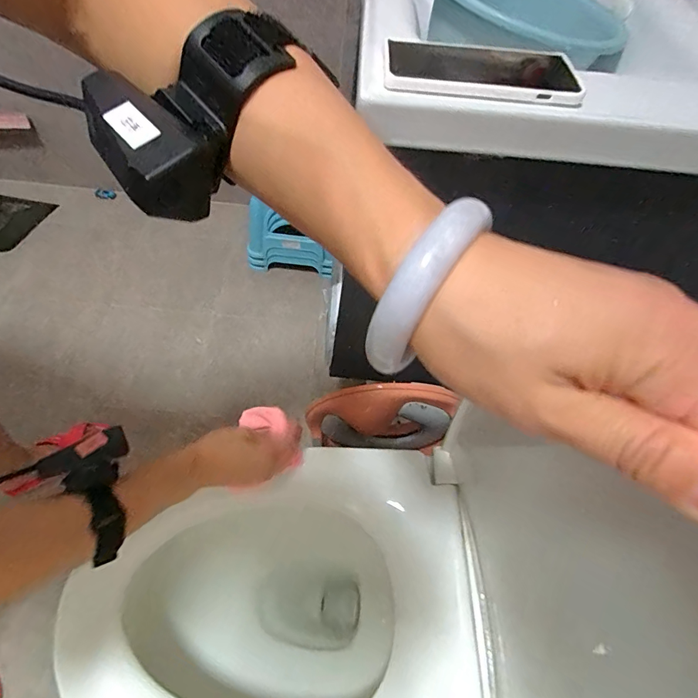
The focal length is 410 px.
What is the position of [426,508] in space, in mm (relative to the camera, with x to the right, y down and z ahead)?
(96, 199, 531)

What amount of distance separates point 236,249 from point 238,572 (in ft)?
2.815

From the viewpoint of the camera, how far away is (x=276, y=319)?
1120 millimetres

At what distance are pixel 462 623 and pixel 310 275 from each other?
920 millimetres

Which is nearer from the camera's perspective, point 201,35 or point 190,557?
point 201,35

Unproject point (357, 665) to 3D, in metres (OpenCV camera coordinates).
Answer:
(0.010, 0.435, 0.588)

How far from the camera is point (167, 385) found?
0.999 metres

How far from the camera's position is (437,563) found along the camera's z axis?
50.6 cm

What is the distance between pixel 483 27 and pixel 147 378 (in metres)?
0.970

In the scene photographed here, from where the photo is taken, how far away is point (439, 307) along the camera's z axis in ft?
0.434

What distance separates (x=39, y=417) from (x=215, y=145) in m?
1.049

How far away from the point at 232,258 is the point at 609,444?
1.183 m

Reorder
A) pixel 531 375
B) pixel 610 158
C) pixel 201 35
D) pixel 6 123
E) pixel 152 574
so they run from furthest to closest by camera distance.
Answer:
pixel 6 123 → pixel 152 574 → pixel 610 158 → pixel 201 35 → pixel 531 375

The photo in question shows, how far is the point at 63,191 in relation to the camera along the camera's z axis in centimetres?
119.3

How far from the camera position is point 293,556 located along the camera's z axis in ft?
2.331

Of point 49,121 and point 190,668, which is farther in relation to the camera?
point 49,121

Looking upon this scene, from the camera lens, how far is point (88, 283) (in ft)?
3.717

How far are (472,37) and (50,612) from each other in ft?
3.819

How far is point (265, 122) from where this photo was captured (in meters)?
0.153

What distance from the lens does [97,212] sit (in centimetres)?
120.5

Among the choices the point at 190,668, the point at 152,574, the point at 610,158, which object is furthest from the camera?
the point at 152,574

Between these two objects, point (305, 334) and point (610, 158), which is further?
point (305, 334)

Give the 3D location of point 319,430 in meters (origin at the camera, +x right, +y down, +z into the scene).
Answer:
(-0.059, 0.153, 0.793)
